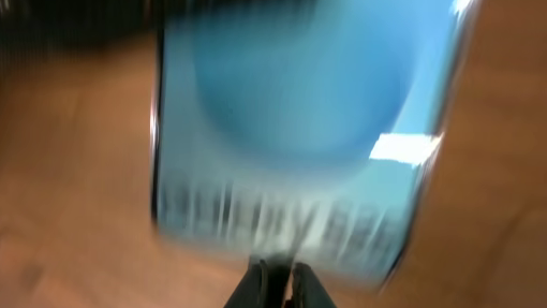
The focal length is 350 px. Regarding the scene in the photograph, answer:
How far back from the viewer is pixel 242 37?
8.8 centimetres

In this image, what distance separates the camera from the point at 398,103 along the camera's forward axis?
0.085 meters

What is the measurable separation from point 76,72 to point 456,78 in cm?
61.8

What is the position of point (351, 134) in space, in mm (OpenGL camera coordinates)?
(20, 5, -87)

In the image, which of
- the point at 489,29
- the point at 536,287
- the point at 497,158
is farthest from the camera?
the point at 489,29

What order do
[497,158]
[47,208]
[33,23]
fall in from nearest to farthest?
[33,23]
[497,158]
[47,208]

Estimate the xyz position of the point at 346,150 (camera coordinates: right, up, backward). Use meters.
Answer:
(0.019, 0.001, -0.088)

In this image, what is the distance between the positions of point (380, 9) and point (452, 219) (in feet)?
0.993

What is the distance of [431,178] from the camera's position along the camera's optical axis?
346mm

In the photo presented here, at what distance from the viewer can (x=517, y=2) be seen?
0.364 metres

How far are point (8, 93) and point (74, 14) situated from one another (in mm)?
810

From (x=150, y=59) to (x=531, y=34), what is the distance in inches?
20.27

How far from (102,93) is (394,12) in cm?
60.1

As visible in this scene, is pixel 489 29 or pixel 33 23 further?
pixel 489 29

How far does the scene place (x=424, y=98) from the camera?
0.083 metres

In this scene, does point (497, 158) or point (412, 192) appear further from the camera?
point (497, 158)

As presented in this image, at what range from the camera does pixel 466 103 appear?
35.5 cm

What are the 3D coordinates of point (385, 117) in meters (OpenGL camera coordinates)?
(0.028, 0.009, -0.086)

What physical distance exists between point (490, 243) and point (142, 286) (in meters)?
0.397

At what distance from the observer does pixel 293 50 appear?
0.086m

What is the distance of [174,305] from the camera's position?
417mm

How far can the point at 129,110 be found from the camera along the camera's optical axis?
1.806 feet

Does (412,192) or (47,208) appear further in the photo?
(47,208)
